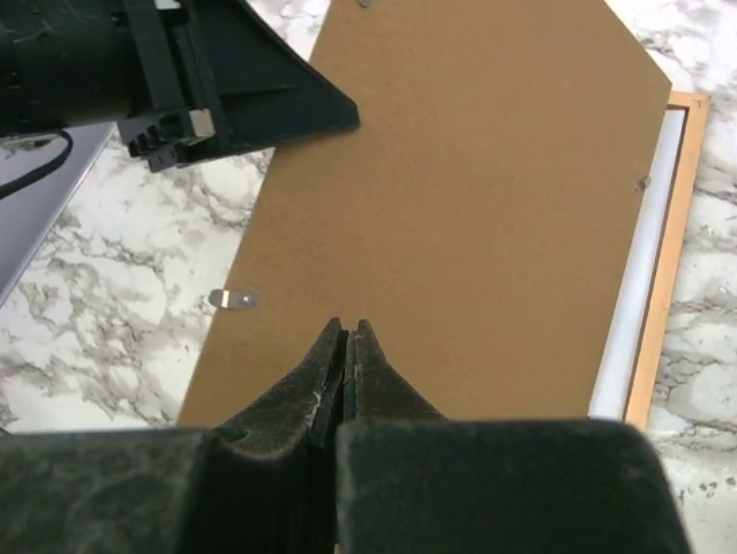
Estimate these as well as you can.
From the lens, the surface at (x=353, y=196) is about 259 millimetres away.
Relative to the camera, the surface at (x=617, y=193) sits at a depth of 401 millimetres.
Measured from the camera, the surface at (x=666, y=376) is 412 millimetres away.
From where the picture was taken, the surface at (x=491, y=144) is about 315 millimetres away.
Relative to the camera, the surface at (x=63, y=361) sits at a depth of 575 millimetres.
